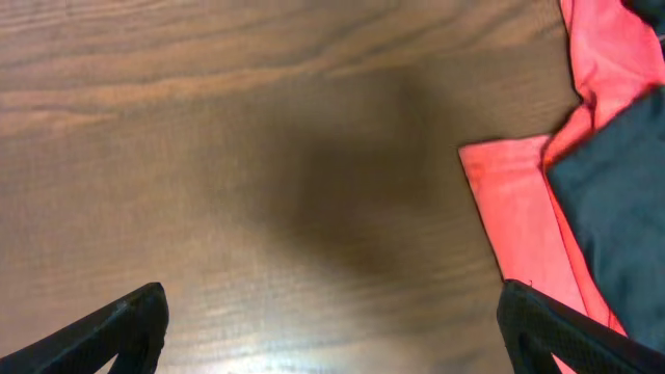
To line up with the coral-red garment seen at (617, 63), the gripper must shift right.
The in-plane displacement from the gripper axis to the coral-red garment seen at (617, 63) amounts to 0.180 m right and 0.054 m up.
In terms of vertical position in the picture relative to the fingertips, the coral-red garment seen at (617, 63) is further up.
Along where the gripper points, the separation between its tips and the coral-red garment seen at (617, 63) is 0.152 m.
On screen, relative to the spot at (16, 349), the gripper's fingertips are higher.
